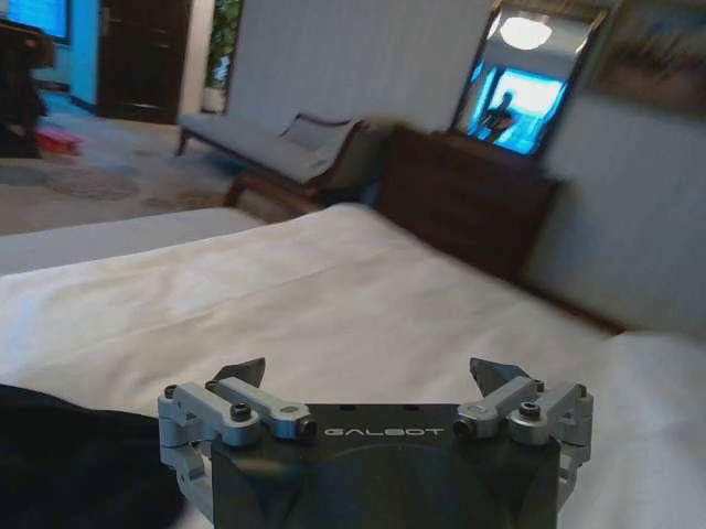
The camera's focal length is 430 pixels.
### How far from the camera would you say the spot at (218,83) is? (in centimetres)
551.0 cm

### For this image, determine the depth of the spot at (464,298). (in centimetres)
118.8 cm

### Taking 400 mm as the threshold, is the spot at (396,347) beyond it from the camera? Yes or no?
yes

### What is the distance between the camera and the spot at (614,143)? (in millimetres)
2750 mm

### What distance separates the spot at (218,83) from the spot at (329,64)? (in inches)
95.8 in

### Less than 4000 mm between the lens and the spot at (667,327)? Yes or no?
yes

